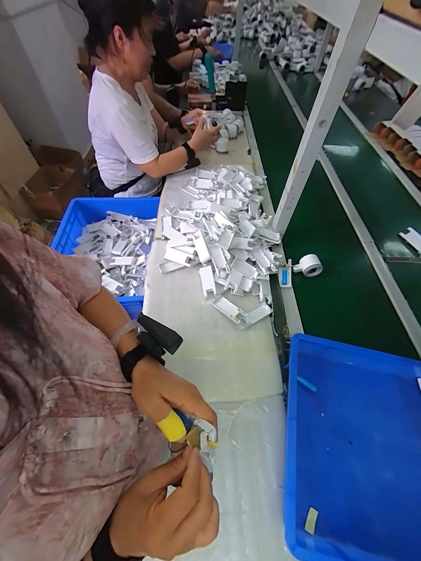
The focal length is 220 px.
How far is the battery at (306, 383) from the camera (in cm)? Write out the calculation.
Edges: (296, 377), (316, 390)
Actual size ~ 5.7 cm
Size in the image = sqrt((316 - 296)**2 + (390 - 377)**2) = 24 px
Depth = focal length * actual size / size in the image = 220 * 5.7 / 24 = 52.2 cm
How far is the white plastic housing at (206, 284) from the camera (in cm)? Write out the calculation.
Edges: (207, 265), (214, 297)
Actual size ~ 9.8 cm
Size in the image = sqrt((214 - 207)**2 + (297 - 265)**2) = 33 px
Depth = focal length * actual size / size in the image = 220 * 9.8 / 33 = 65.3 cm
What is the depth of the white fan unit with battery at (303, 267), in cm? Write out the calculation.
Edges: (278, 279), (320, 262)
Actual size ~ 14.8 cm
Size in the image = sqrt((320 - 278)**2 + (279 - 262)**2) = 45 px
Depth = focal length * actual size / size in the image = 220 * 14.8 / 45 = 72.4 cm
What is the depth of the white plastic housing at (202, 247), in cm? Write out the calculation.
Edges: (195, 231), (206, 263)
Actual size ~ 10.5 cm
Size in the image = sqrt((206 - 195)**2 + (263 - 231)**2) = 34 px
Depth = focal length * actual size / size in the image = 220 * 10.5 / 34 = 67.9 cm
